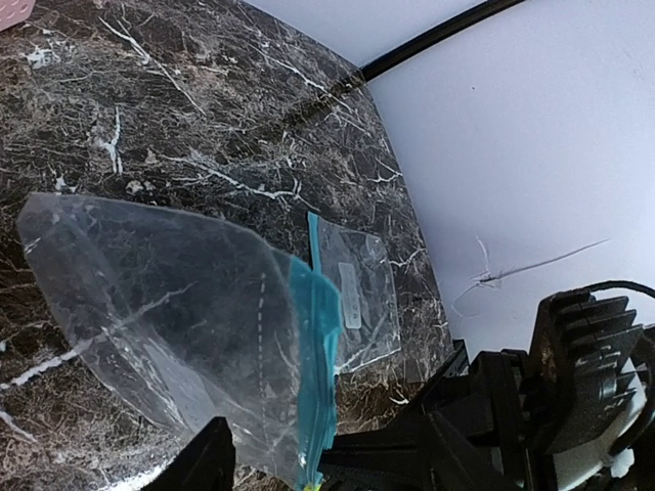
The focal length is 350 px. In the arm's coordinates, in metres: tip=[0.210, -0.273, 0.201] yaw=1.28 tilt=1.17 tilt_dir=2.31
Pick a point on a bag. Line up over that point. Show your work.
Bag: pixel (201, 322)
Where the gripper would land: (117, 408)
Error right in the picture ~ 0.061 m
Error up in the picture ~ 0.079 m
Picture right, in the arm's axes = (cos(yaw), sin(yaw)) = (cos(1.28), sin(1.28)) = (0.287, 0.958)
Picture up, in the arm's axes = (-sin(yaw), cos(yaw)) = (-0.958, 0.287)
Move = error right * picture right + error up * picture up = 0.061 * (0.287, 0.958) + 0.079 * (-0.958, 0.287) = (-0.058, 0.081) m
Target = tip + move = (0.210, -0.273) + (-0.058, 0.081) = (0.152, -0.192) m
Distance to move = sqrt((-0.058)**2 + 0.081**2) = 0.100 m
Lined up already (within 0.02 m)? 0.100 >= 0.02, so no
